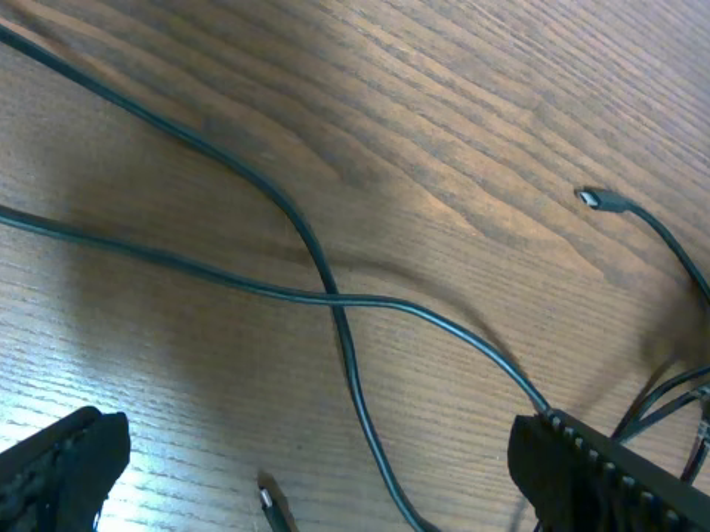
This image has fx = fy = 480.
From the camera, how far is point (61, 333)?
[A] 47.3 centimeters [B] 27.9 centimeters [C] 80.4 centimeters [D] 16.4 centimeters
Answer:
D
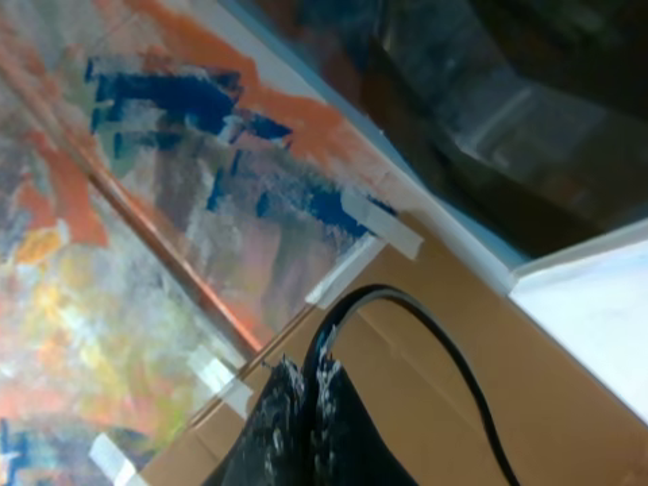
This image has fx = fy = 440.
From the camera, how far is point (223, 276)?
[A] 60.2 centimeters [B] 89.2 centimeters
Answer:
B
